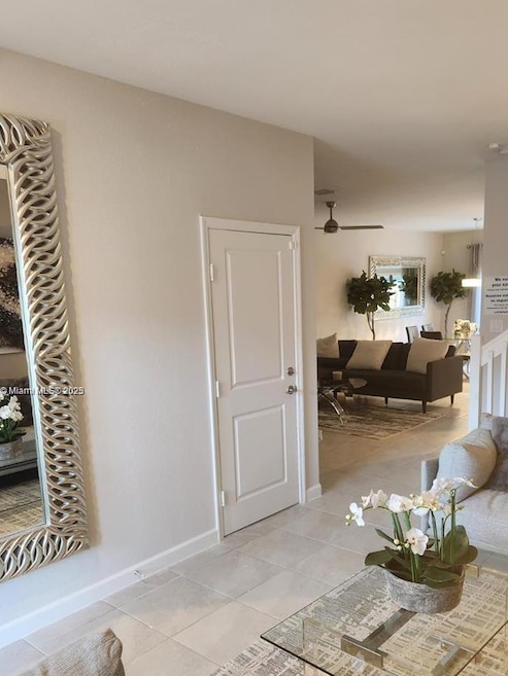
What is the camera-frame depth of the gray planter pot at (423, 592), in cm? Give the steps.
Edge pixels: (386, 588), (462, 591)
Real size across the line of sight: about 26.9 cm
Size in pixels = sqrt((462 - 386)^2 + (591 - 588)^2) = 76 px
Focal length: about 560 px
Distance from the camera = focal length * real size / size in pixels = 560 * 26.9 / 76 = 198.2 cm
